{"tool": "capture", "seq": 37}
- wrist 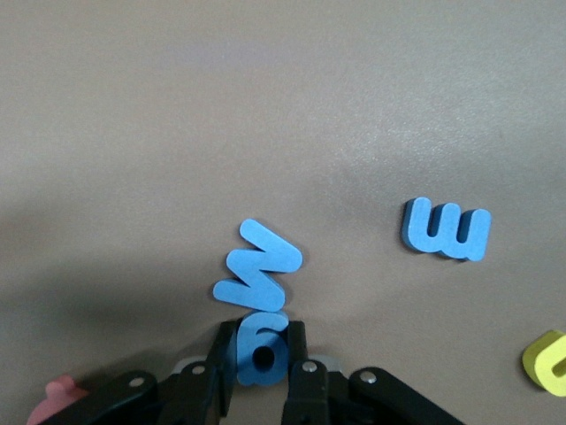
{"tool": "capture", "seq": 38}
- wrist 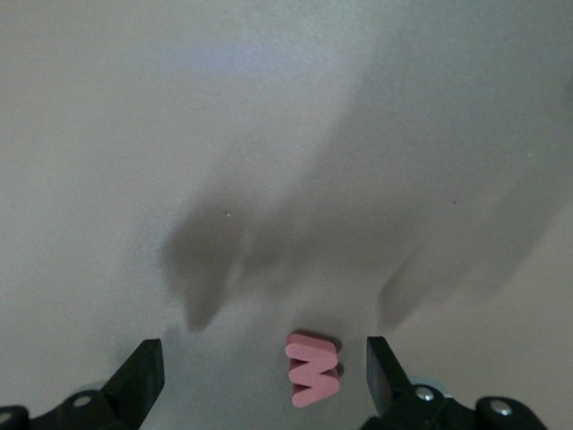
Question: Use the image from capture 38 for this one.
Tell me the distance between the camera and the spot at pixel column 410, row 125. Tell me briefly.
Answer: About 144 mm.

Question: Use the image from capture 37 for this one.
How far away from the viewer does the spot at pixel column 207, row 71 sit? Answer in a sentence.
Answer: Its depth is about 160 mm.

